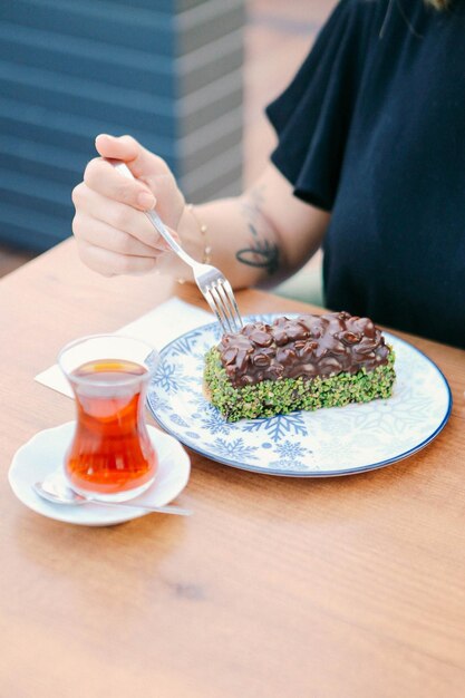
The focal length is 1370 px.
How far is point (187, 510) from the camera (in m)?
0.794
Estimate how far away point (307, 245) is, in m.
1.193
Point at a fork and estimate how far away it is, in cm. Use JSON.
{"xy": [202, 271], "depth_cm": 98.2}
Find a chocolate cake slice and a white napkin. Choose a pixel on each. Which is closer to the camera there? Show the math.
Chocolate cake slice: pixel (298, 366), depth ~ 87.8 cm
White napkin: pixel (146, 331), depth ~ 98.1 cm
Comparison: 87.8 < 98.1
Closer to the camera: chocolate cake slice
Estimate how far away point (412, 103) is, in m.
1.067
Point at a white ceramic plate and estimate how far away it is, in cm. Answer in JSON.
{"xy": [301, 429], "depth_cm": 86.8}
